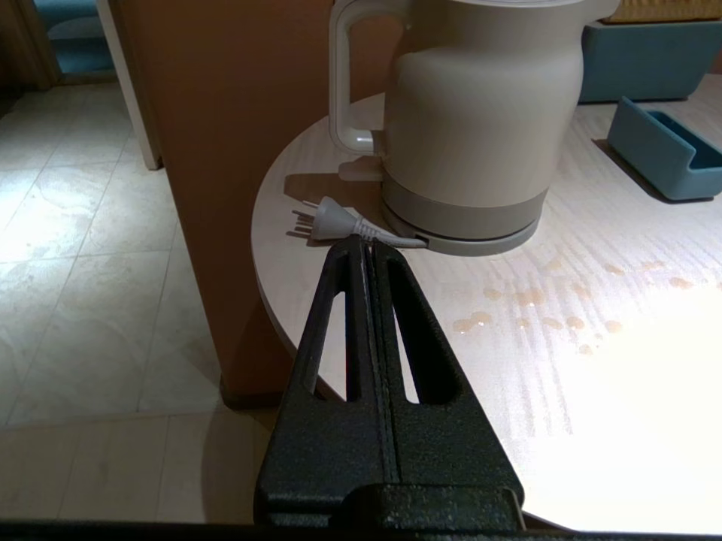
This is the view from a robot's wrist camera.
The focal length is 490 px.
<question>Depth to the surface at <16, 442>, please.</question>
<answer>1.072 m</answer>
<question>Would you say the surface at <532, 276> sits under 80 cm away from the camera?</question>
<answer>yes</answer>
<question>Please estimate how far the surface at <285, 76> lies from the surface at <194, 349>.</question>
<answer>0.848 m</answer>
